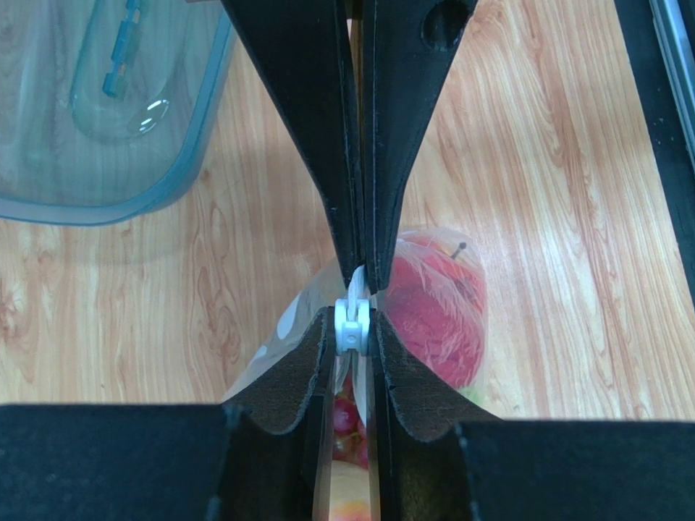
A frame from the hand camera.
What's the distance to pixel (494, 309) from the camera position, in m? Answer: Close to 0.364 m.
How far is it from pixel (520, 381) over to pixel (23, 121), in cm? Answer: Straight line: 48.9 cm.
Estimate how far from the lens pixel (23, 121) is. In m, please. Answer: Depth: 0.434 m.
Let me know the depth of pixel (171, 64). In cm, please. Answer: Estimated at 43.0 cm.
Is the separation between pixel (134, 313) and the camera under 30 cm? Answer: no
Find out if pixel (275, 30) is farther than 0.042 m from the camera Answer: yes
